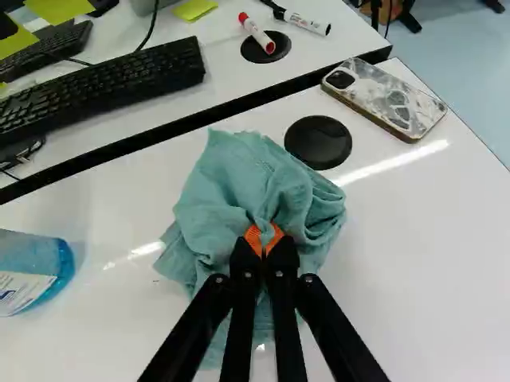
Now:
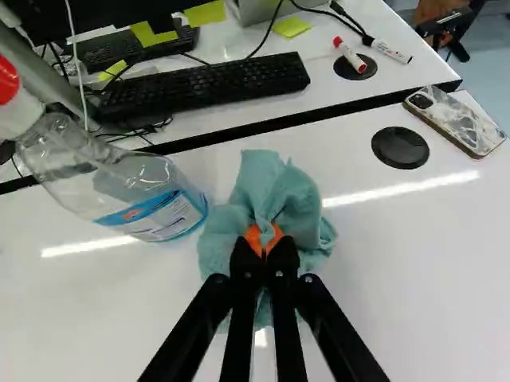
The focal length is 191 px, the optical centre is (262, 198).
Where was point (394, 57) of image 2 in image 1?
[309, 29]
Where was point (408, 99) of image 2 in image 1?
[325, 79]
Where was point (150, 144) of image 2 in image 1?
[15, 180]
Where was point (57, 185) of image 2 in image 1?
out of view
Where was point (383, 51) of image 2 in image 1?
[297, 23]
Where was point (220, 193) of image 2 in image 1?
[93, 235]
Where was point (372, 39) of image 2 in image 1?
[284, 10]
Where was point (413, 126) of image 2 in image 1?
[334, 111]
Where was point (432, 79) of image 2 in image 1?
[355, 50]
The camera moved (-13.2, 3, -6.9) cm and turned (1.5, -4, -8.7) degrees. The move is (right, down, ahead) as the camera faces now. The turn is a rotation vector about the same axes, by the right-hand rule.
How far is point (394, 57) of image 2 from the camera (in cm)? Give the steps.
In image 1: (309, 29)
Lens distortion: small
Corrected for the turn = (309, 29) rotated by (-1.5, 4, 8.7) degrees = (347, 44)
Disparity in x = 347 - 394 = -47 px
Pixels from centre = 347 - 262 = 85 px
Depth = (focal length * move right - pixels from centre * move ahead) / disparity = (191 * (-13.2) - 85 * (-6.9)) / (-47) = (-2521.2 - (-586.5)) / (-47) = -1934.7 / (-47) = 41.2 cm
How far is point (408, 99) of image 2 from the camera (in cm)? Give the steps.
In image 1: (325, 79)
Lens distortion: small
Corrected for the turn = (325, 79) rotated by (-1.5, 4, 8.7) degrees = (356, 94)
Disparity in x = 356 - 408 = -52 px
Pixels from centre = 356 - 262 = 94 px
Depth = (focal length * move right - pixels from centre * move ahead) / disparity = (191 * (-13.2) - 94 * (-6.9)) / (-52) = (-2521.2 - (-648.6)) / (-52) = -1872.6 / (-52) = 36.0 cm
